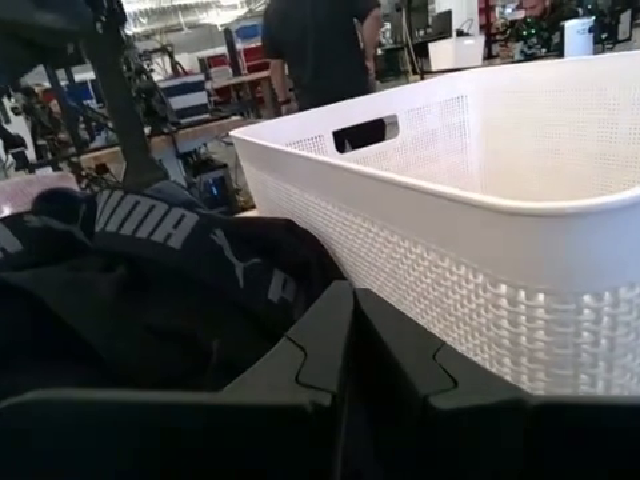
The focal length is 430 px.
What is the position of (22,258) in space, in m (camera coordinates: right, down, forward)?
(-0.157, 0.010, 0.221)

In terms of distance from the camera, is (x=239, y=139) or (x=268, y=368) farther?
(x=239, y=139)

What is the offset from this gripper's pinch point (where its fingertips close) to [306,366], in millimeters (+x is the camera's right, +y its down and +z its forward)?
(-10, 0, -44)

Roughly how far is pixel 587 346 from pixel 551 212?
4.3cm

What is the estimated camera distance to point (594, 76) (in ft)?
1.208

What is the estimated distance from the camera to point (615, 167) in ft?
1.226

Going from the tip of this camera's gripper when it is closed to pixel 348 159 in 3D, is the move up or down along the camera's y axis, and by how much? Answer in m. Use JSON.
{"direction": "up", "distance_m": 0.106}

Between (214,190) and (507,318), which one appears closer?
(507,318)

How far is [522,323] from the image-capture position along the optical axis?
0.127 metres

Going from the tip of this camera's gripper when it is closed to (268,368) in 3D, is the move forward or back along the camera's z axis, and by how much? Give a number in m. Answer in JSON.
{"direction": "back", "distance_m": 0.045}

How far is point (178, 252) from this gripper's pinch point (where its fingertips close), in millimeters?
144

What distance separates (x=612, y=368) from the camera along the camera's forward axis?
12.5 cm

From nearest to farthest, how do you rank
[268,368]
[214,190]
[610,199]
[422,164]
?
1. [268,368]
2. [610,199]
3. [422,164]
4. [214,190]

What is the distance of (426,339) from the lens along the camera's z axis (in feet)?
0.246

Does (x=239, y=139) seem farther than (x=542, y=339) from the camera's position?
Yes

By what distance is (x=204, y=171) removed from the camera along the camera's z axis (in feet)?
9.467

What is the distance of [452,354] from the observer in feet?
0.230

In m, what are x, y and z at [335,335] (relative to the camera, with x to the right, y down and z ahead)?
(0.003, 0.017, 0.076)

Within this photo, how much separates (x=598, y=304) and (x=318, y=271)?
0.153 metres

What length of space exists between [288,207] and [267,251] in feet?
0.185

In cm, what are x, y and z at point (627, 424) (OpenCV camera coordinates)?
(2.4, 1.5, 3.5)

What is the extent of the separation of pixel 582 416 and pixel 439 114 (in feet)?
1.621

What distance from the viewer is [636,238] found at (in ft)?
0.344

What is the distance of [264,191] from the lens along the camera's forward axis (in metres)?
0.342

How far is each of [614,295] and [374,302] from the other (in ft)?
0.222

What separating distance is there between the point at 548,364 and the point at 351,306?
0.074 meters

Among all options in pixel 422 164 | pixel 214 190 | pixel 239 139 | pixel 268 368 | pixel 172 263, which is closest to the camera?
pixel 268 368
